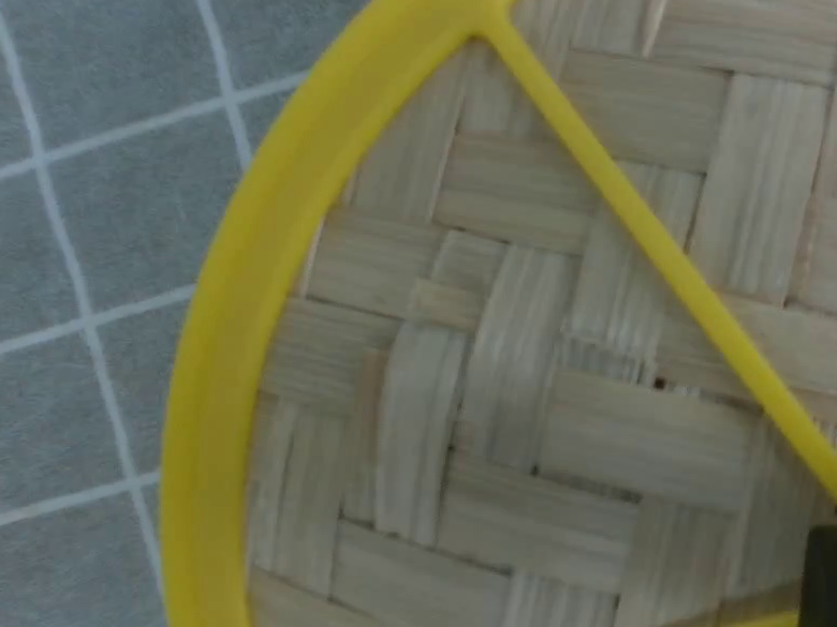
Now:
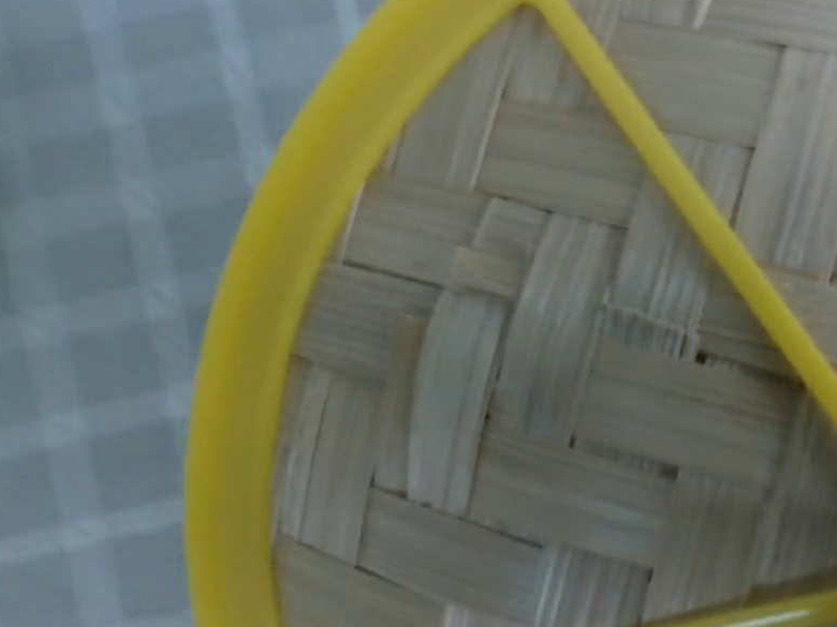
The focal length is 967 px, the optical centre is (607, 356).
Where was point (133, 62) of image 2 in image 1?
out of view
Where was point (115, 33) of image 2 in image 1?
out of view
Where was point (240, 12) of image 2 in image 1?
out of view
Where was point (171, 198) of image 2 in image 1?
out of view
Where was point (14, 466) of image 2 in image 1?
out of view
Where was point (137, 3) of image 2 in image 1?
out of view
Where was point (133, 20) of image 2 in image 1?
out of view
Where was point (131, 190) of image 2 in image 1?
out of view
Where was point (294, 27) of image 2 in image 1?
out of view
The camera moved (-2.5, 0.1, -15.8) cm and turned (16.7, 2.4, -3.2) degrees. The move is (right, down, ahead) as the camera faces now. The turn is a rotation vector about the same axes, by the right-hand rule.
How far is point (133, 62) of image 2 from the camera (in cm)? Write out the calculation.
Same point in image 1: out of view, so can't triangulate
Estimated depth ≈ 39.9 cm
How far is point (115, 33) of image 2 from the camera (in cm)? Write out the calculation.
Same point in image 1: out of view, so can't triangulate
Estimated depth ≈ 40.1 cm
